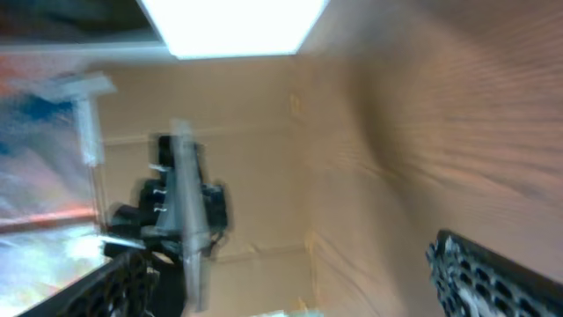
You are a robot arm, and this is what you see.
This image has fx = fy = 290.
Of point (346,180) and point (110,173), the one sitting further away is point (110,173).
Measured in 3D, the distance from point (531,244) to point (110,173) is 88.2 centimetres.
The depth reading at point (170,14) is 57.0 centimetres.
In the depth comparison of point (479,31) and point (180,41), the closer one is point (479,31).
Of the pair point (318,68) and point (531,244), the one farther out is point (318,68).
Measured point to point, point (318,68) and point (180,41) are 35.4 centimetres apart.
